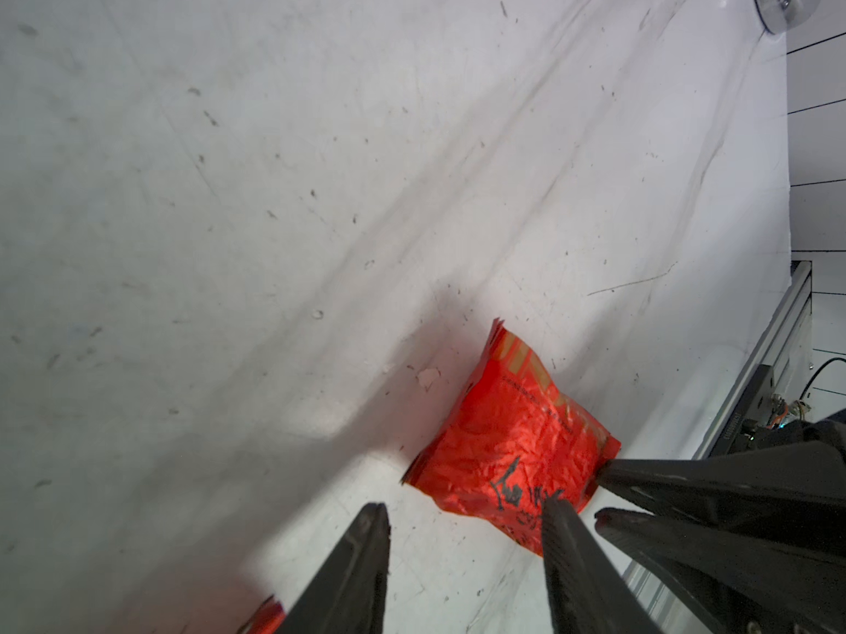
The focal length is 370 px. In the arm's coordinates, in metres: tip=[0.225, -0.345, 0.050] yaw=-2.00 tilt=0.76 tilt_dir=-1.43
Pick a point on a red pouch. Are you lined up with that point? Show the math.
Red pouch: pixel (520, 448)
Spot straight below the gripper: (393, 466)
Error right in the image ≈ 0.033 m
Error up in the image ≈ 0.004 m
Image right, in the arm's axes = (cos(yaw), sin(yaw)) = (cos(-2.00), sin(-2.00)) = (-0.416, -0.909)
Image up, in the arm's axes = (-sin(yaw), cos(yaw)) = (0.909, -0.416)
Move = error right × image right + error up × image up = 0.033 × (-0.416, -0.909) + 0.004 × (0.909, -0.416) = (-0.010, -0.032) m
New position = tip + move = (0.225, -0.345) + (-0.010, -0.032) = (0.215, -0.377) m
Length of the move = √((-0.010)² + (-0.032)²) = 0.034 m
Lined up (within 0.02 m)? 0.034 ≥ 0.02, so no
